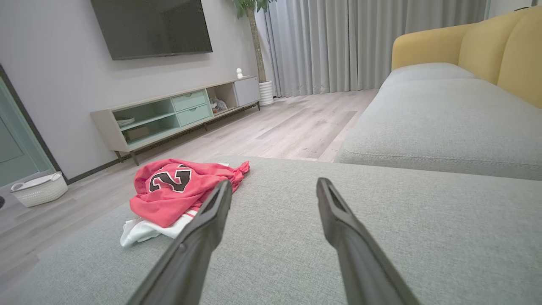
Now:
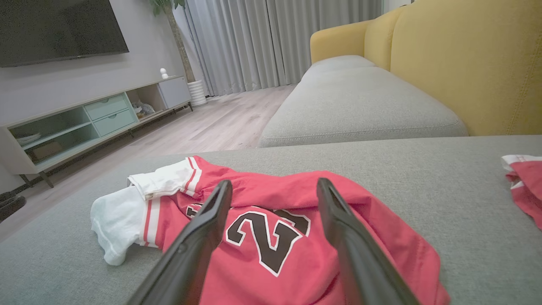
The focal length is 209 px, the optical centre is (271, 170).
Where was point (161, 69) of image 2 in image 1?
[238, 69]
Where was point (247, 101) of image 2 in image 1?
[314, 104]
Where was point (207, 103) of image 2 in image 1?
[274, 103]
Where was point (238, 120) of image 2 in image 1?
[304, 124]
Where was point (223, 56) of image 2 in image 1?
[296, 58]
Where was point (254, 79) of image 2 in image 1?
[323, 82]
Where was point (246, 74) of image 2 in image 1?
[316, 77]
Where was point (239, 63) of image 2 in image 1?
[310, 66]
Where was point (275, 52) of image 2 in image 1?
[350, 55]
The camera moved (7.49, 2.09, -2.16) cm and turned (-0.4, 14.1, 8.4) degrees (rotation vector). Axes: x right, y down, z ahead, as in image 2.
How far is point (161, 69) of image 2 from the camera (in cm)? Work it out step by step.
Match in image 1: (238, 69)
Lens distortion: small
Without the rotation = (238, 69) rotated by (0.4, -14.1, -8.4) degrees = (166, 69)
Disparity in x = 166 − 161 = 5 px, too small to triangulate
Depth by eye ≈ 273.1 cm
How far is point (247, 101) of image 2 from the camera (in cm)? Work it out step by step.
Match in image 1: (314, 104)
Lens distortion: small
Without the rotation = (314, 104) rotated by (0.4, -14.1, -8.4) degrees = (252, 102)
Disparity in x = 252 − 247 = 5 px, too small to triangulate
Depth by eye ≈ 289.0 cm
